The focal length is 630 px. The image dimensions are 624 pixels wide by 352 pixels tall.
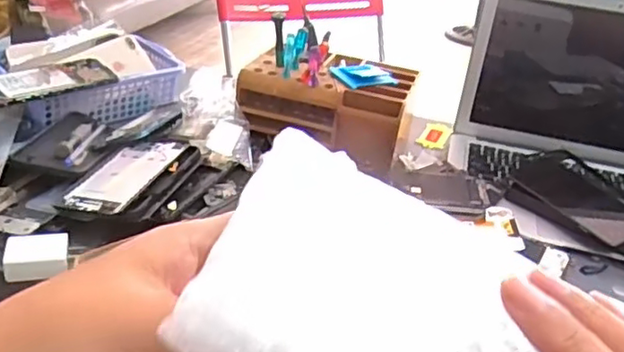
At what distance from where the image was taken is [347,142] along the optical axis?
0.761 meters

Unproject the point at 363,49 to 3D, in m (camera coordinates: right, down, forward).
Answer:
(0.137, -0.336, 1.672)

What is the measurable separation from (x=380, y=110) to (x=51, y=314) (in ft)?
1.844

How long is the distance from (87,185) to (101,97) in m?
0.188

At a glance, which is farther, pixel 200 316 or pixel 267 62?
pixel 267 62

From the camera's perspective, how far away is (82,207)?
1.948ft

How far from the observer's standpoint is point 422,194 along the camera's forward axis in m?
0.718

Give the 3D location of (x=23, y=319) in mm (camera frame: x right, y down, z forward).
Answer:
(-106, 53, 232)

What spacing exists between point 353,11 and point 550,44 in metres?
0.538

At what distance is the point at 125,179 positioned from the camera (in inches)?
25.38

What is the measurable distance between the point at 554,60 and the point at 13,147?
1.061m

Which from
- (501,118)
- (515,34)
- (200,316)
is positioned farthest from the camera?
(515,34)

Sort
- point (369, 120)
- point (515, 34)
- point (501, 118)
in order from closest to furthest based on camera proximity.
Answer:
point (369, 120) → point (501, 118) → point (515, 34)

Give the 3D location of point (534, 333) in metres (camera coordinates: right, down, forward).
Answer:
(0.077, 0.054, 0.217)

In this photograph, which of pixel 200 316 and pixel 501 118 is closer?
pixel 200 316

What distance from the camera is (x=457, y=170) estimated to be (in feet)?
2.563

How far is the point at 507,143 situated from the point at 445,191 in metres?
0.192

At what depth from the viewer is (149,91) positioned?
825 millimetres

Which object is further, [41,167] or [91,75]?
[91,75]

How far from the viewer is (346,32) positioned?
166.2 centimetres

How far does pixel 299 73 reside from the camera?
0.778m

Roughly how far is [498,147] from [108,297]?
2.357 feet

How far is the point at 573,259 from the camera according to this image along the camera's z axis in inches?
26.41
